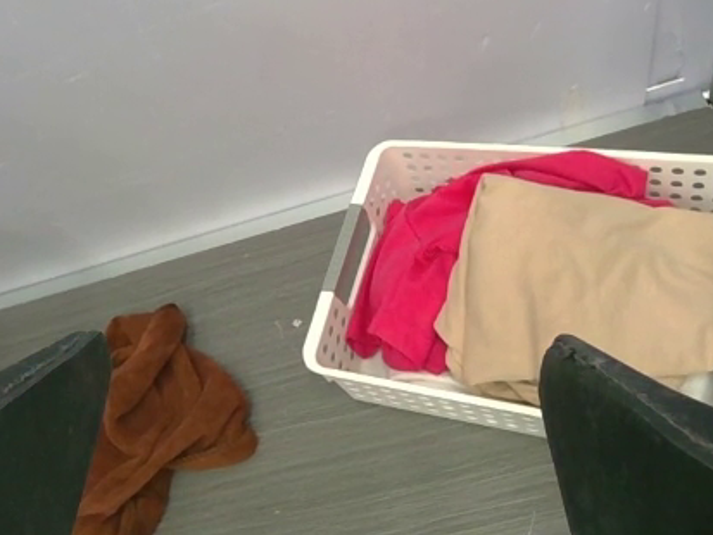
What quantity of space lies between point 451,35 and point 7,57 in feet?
1.12

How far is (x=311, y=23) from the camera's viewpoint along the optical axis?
22.24 inches

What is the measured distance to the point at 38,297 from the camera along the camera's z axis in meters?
0.77

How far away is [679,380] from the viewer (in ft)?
1.60

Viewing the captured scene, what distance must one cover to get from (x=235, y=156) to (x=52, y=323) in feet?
0.87

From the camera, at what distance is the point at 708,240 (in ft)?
1.71

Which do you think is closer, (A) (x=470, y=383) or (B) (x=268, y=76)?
(A) (x=470, y=383)

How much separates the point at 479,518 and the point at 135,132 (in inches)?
16.41

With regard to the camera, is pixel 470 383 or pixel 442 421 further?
pixel 442 421

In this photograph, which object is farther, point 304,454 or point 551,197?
point 304,454

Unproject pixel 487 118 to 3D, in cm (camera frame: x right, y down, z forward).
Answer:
(11.8, -13.5, 67.6)

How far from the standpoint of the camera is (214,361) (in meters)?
0.65

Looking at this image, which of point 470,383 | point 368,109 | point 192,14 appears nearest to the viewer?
point 470,383

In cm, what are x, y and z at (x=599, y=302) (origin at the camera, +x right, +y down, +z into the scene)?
(16.0, 2.3, 49.7)

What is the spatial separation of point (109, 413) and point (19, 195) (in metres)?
0.23

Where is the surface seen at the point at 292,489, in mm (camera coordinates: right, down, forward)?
(-51, 175, 589)

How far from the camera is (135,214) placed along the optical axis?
2.378ft

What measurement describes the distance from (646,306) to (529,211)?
0.10 meters

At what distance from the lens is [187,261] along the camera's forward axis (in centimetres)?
73.6

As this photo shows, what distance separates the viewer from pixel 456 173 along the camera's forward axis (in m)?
0.62

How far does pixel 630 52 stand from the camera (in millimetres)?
631

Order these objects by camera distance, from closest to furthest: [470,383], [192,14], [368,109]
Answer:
1. [470,383]
2. [192,14]
3. [368,109]

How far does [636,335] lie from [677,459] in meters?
0.42
